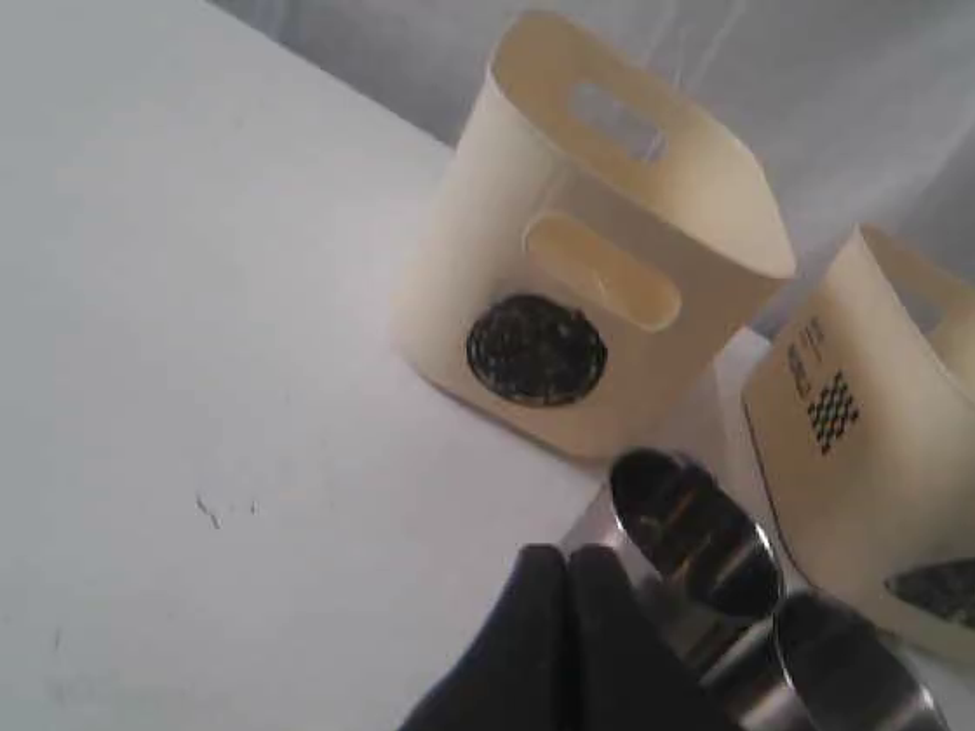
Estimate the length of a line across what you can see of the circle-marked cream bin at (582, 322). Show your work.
Physical size ≈ 15.7 cm
Edges: (449, 169), (722, 343)
Apparent size = √((722 − 449)² + (343 − 169)²) = 324 px
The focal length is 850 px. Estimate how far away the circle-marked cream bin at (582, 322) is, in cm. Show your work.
Distance from the camera = focal length × physical size / apparent size = 850 × 15.7 / 324 = 41.2 cm
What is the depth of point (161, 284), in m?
0.400
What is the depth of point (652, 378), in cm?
43.4
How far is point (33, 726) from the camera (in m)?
0.231
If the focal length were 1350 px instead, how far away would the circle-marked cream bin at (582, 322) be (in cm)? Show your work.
Distance from the camera = focal length × physical size / apparent size = 1350 × 15.7 / 324 = 65.4 cm
